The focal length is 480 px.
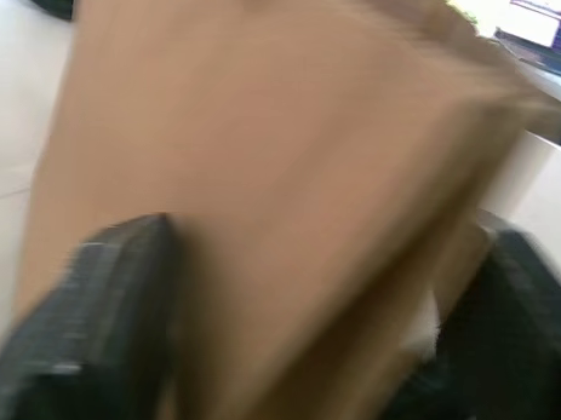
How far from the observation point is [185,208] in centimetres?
9.0

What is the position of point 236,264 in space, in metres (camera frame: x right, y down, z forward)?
(-0.007, 0.009, 0.079)

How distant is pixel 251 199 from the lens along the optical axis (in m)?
0.078

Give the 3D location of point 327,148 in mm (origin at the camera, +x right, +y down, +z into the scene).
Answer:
(7, -9, 69)

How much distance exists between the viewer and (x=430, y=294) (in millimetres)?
71

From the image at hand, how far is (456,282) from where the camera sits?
0.074m

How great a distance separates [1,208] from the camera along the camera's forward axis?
22.0 cm

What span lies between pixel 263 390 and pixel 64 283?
3.2cm

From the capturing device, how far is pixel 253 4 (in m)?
0.080

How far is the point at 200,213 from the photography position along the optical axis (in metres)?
0.087

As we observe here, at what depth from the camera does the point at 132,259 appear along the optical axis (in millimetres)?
68

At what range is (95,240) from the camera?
0.236 ft

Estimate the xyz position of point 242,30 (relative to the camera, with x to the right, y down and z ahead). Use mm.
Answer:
(-6, -31, 82)
